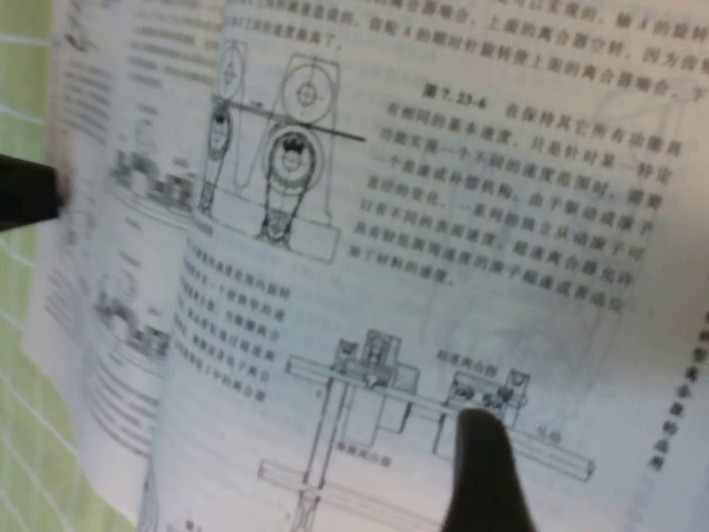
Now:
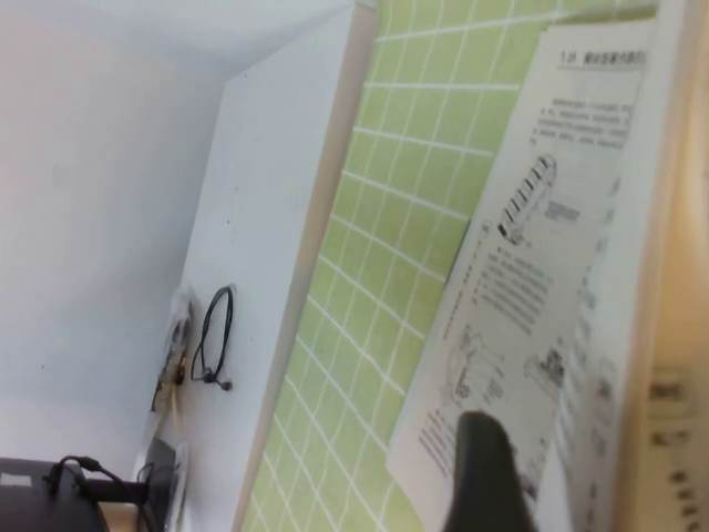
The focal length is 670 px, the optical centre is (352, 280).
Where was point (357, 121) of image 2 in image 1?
out of view
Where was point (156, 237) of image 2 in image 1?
out of view
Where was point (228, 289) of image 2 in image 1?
out of view
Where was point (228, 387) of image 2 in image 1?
out of view
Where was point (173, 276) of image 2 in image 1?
out of view
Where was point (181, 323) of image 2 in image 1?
out of view
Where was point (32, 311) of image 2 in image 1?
out of view
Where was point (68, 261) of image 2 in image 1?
out of view
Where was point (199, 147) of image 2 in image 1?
out of view
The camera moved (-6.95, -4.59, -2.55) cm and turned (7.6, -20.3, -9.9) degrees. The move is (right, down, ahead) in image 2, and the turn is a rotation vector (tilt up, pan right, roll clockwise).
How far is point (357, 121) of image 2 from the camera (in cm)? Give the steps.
Same point in image 1: out of view, so can't triangulate
Depth by eye ≈ 60.3 cm
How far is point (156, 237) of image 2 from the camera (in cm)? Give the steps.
Same point in image 1: out of view, so can't triangulate
Depth by eye ≈ 145.9 cm
